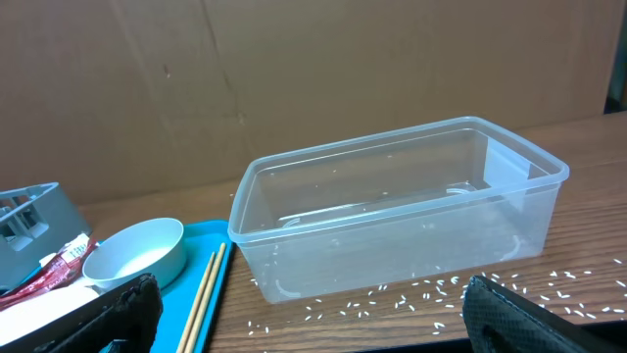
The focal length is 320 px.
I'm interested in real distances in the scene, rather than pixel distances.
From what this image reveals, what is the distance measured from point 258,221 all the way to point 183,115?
33.0 centimetres

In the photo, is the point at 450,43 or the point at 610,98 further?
the point at 610,98

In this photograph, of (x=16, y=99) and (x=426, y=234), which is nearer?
(x=426, y=234)

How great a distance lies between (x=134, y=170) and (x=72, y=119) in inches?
5.69

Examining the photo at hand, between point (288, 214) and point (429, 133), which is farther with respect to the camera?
point (288, 214)

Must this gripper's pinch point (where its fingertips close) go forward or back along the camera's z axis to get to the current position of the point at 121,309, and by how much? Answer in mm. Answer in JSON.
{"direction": "back", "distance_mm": 18}

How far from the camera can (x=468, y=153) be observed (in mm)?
436

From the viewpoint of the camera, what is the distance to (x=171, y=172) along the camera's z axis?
659mm

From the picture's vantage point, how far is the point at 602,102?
1.895 ft

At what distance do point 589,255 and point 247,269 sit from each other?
36.5cm

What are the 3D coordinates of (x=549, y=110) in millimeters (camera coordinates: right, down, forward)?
(444, -121, 586)

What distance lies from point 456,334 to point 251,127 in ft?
1.561

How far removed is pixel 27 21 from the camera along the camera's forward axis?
0.531 meters

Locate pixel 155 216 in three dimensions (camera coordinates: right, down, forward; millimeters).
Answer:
(-285, 75, 580)

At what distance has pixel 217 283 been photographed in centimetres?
36.1

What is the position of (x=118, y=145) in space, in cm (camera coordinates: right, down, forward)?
(-38.7, -5.9, 63.4)

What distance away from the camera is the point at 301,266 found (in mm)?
307

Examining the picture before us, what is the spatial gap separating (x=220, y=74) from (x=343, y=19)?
23.1 centimetres

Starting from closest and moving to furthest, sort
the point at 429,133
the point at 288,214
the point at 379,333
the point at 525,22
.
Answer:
the point at 379,333
the point at 429,133
the point at 288,214
the point at 525,22

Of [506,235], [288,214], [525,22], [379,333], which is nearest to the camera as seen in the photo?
[379,333]

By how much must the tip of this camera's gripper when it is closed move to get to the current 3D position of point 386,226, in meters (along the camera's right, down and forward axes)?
(0.068, 0.011, 0.190)

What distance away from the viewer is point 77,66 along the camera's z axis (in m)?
0.564

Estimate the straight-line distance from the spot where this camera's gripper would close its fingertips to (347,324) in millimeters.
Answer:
231

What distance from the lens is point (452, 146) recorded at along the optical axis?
1.435 feet

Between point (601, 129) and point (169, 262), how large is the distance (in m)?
0.706

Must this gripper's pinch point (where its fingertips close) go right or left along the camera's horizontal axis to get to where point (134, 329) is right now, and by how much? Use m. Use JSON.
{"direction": "left", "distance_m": 0.046}

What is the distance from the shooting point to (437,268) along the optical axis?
1.049 feet
